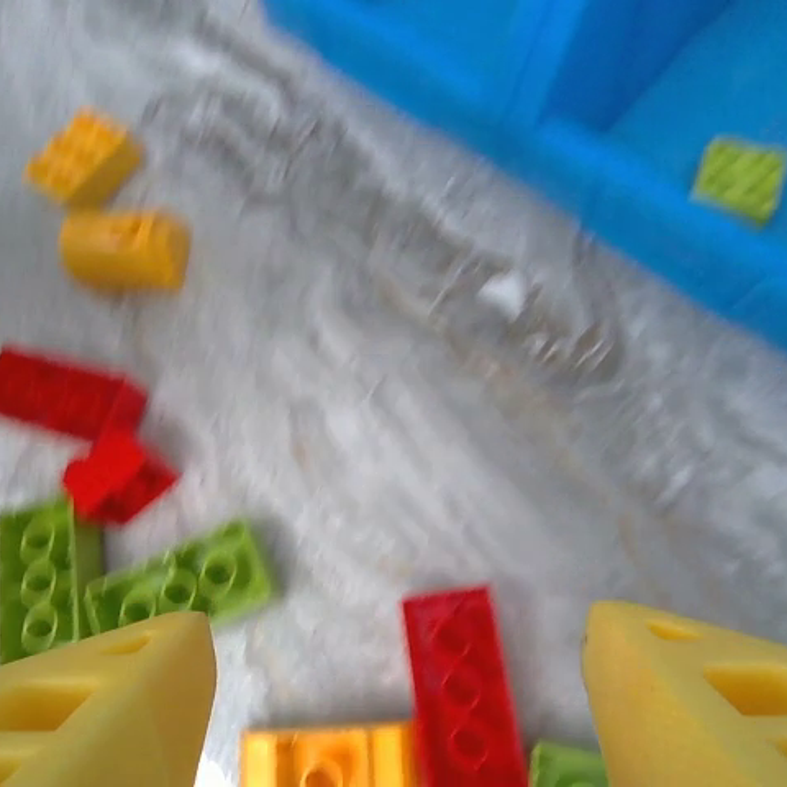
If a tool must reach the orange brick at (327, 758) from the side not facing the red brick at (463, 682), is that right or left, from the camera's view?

left

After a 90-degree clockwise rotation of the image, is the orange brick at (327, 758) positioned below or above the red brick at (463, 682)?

above

